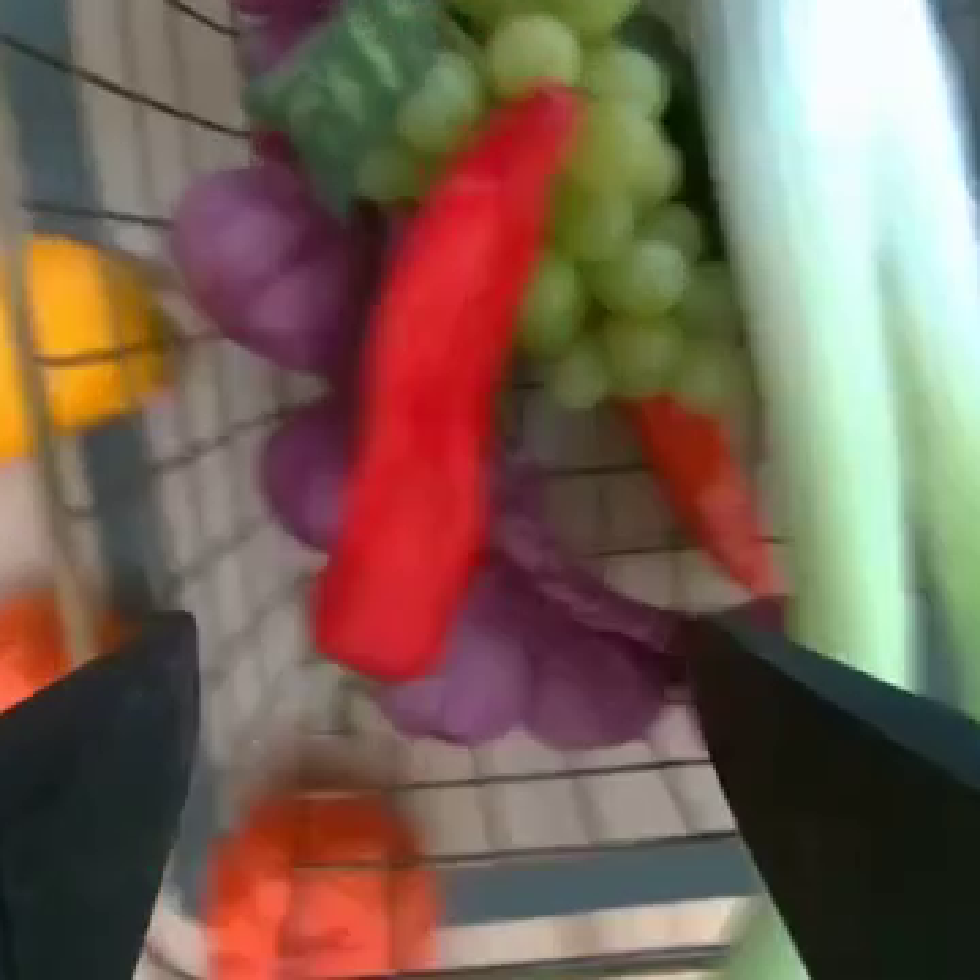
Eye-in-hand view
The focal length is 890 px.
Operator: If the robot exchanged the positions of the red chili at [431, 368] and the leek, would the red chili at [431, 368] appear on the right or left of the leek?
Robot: right
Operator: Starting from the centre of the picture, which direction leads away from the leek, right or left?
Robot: left
